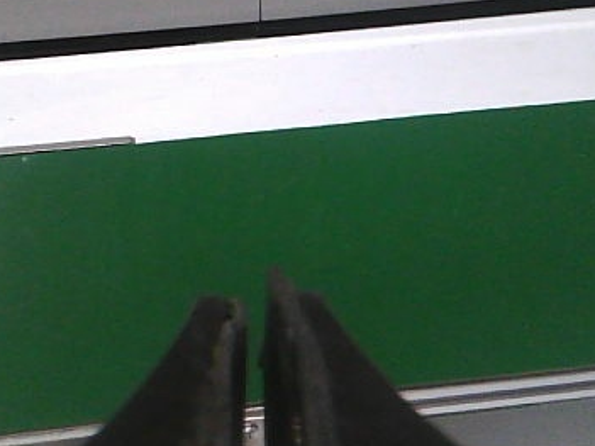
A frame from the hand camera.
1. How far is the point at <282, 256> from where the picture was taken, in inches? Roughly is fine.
About 14 inches from the camera.
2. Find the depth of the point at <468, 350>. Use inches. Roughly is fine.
It's 13 inches away.
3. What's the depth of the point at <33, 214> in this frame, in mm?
Close to 381 millimetres.
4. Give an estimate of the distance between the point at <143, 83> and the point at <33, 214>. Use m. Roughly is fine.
My estimate is 0.19 metres.
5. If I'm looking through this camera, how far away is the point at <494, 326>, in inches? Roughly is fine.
The depth is 14 inches.
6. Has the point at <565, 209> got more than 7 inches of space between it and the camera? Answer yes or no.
Yes
